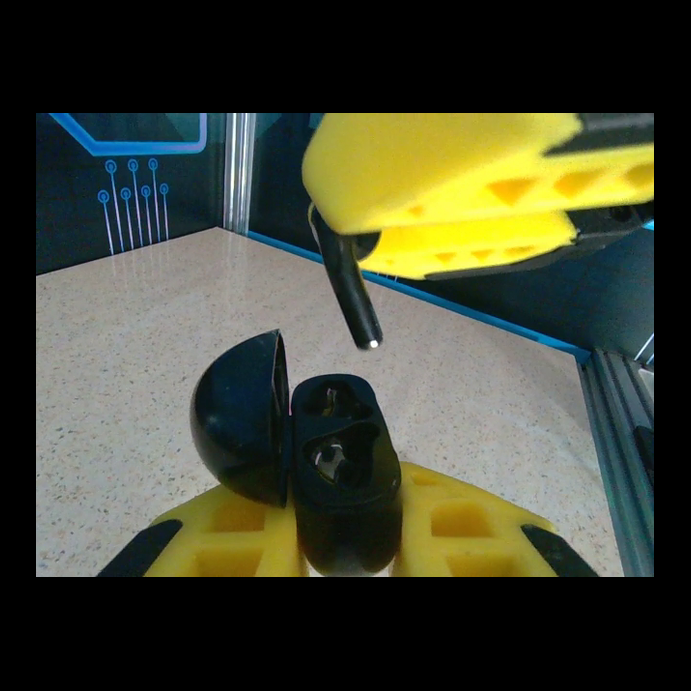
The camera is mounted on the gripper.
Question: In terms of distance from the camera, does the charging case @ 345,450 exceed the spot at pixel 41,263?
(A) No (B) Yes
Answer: A

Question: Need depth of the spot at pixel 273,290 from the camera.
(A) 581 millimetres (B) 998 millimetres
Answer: A

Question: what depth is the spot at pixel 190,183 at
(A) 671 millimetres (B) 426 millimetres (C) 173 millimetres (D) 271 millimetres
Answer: A

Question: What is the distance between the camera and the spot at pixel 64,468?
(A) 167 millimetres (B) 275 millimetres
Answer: B

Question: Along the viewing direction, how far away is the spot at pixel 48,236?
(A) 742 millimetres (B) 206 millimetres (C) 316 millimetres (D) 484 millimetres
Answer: D

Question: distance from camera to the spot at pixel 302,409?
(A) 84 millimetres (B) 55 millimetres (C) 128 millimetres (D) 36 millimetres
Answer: A

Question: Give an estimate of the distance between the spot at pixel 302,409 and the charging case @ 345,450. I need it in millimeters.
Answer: 14 millimetres.

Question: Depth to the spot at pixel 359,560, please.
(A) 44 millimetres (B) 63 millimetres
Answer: B

